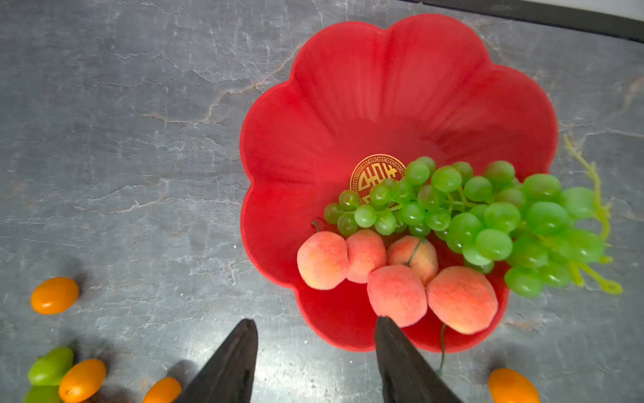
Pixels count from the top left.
Q: With respect to the red flower-shaped fruit bowl @ 406,91, what is the relative position of the peach @ 461,297 along the camera's left/right, up/down and forward/back axes? Use cm.
A: right by 1.2 cm, down by 15.7 cm and back by 6.2 cm
Q: If the robot's other arm moved the small orange @ 54,296 into line with this gripper, toward which side of the image would it move it?
A: right
Q: in the photo, does the red flower-shaped fruit bowl @ 406,91 have to go down or up to get to the small orange @ 54,296?
A: down
